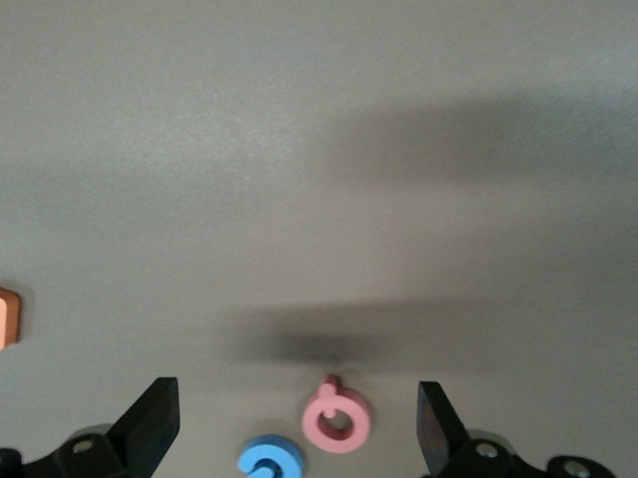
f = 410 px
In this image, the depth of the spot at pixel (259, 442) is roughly 8.2 inches.
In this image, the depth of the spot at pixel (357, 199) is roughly 6.9 inches.
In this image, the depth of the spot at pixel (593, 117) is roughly 6.1 inches.
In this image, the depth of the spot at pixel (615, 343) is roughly 6.8 inches.
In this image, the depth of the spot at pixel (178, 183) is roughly 7.4 inches.
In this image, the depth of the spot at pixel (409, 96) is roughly 6.4 inches.
